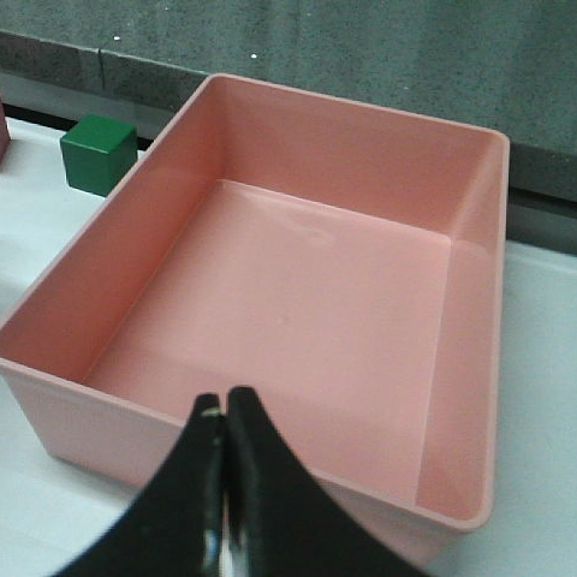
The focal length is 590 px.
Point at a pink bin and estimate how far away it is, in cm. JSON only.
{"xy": [299, 247], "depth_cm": 49.5}
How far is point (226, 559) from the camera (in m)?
0.094
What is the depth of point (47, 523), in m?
0.330
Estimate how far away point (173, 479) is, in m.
0.081
